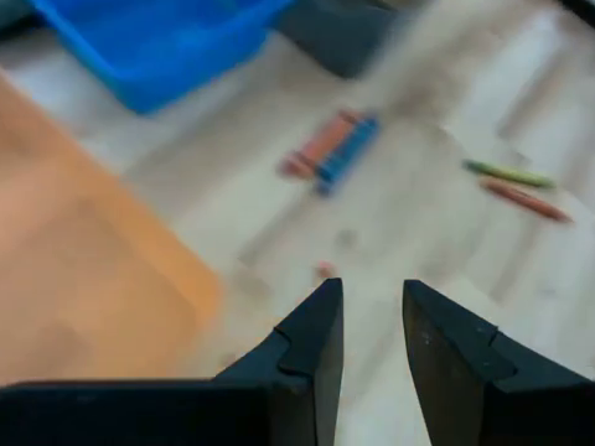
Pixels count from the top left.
> How much lateral travel brings the tool tip in line with the blue crayon at pixel (332, 169)? Tell me briefly.
0.6 inches to the left, more or less.
> Lateral offset, tool tip to the green-yellow crayon at pixel (521, 177)? Answer in a sentence.
It comes to 6.3 inches to the right.
> If the end effector travels 15 inches straight along where it's pointed, does it stop short of the blue crayon at pixel (332, 169)?
no
